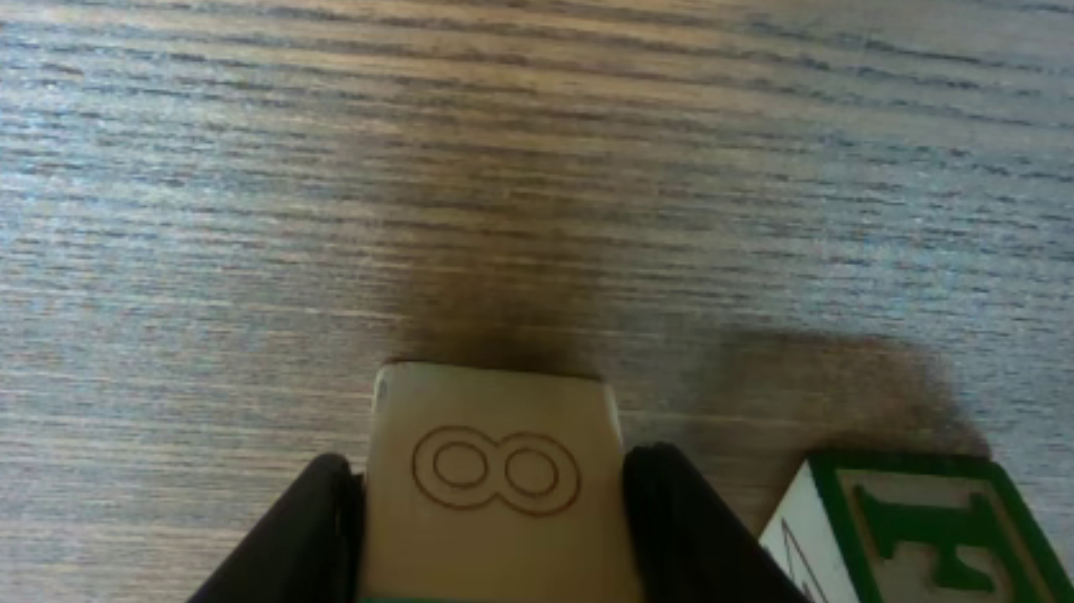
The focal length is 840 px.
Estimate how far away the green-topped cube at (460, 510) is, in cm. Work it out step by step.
Physical size ≈ 2.7 cm
Edge pixels: (367, 510), (624, 510)
Size in the image = 624 - 367 = 257 px
Distance from the camera = focal length × physical size / size in the image = 840 × 2.7 / 257 = 8.8 cm
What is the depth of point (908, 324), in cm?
10.1
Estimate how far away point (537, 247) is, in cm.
9.3
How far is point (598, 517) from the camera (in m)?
0.088
